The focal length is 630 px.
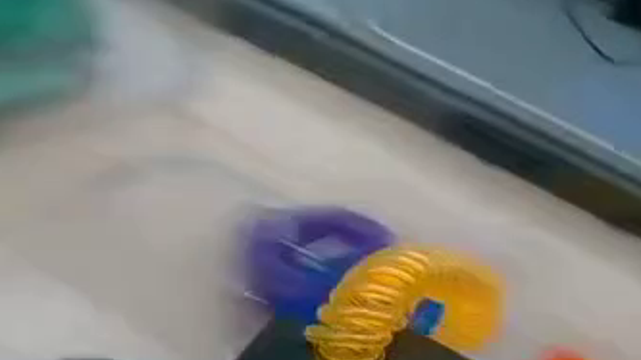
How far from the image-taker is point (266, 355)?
8.1 centimetres

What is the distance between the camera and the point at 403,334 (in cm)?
9.2

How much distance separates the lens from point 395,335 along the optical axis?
9.1 centimetres

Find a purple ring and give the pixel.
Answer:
[314,257]

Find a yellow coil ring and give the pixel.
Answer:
[376, 305]

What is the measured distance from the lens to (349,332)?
90 millimetres
